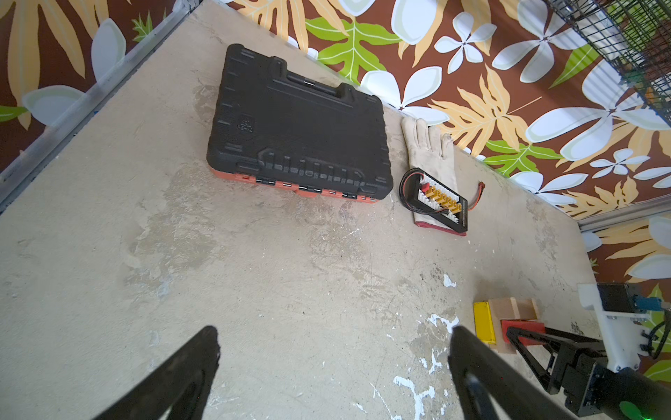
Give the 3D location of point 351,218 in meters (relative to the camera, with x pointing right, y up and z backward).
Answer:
(0.029, -0.018, -0.383)

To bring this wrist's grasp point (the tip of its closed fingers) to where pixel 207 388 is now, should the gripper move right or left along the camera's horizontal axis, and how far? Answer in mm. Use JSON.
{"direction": "left", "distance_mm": 46}

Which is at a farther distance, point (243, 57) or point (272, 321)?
point (243, 57)

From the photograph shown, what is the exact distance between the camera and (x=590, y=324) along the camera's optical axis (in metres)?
0.558

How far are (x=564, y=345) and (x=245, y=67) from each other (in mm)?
527

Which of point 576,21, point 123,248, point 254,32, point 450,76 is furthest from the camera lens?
point 450,76

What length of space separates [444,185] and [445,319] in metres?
0.228

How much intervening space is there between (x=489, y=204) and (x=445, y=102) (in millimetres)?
248

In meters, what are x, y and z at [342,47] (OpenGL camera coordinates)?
(0.018, 0.312, -0.490)

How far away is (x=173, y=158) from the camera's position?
0.992 feet

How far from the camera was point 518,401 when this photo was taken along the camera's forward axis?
0.062m

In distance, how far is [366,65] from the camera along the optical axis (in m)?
0.510

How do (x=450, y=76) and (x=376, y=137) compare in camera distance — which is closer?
(x=376, y=137)

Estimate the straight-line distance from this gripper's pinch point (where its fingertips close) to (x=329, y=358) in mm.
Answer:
238

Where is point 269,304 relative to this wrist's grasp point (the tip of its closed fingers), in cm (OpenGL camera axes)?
(-7.8, -6.0, -19.5)

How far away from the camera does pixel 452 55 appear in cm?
46.1

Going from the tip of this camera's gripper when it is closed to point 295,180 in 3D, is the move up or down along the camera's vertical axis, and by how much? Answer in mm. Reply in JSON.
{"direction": "up", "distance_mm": 84}

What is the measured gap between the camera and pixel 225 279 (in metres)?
0.279

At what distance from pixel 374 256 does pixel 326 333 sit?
0.131 metres

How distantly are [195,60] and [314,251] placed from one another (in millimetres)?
333

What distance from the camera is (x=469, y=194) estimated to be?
1.776 feet

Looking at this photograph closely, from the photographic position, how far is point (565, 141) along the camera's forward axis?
0.556 metres

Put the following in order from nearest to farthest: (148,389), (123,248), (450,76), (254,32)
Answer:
1. (148,389)
2. (123,248)
3. (254,32)
4. (450,76)

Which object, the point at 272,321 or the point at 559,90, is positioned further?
the point at 559,90

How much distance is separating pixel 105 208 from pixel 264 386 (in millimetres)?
251

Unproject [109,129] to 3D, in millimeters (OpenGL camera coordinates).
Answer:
(-271, 87, -283)

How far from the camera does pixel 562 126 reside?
0.529m
